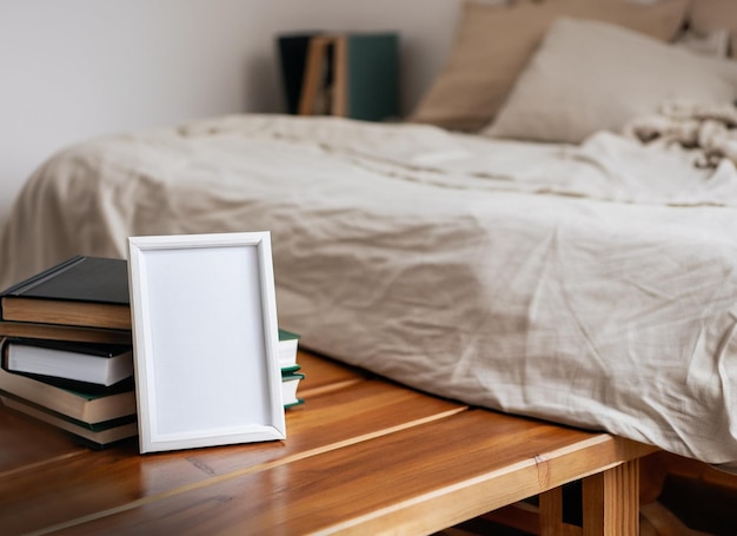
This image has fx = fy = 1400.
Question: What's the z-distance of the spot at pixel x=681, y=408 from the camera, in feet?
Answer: ~4.6 ft

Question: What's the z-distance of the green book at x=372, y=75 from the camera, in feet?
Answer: ~11.5 ft

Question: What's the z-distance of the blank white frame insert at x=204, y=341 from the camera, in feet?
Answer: ~4.6 ft

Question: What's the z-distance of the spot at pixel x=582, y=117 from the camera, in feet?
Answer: ~7.7 ft

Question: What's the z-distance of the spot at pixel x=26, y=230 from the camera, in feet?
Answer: ~7.6 ft

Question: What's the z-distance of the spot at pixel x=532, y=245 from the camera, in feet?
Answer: ~5.0 ft

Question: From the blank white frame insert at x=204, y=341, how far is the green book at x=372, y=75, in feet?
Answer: ~7.2 ft

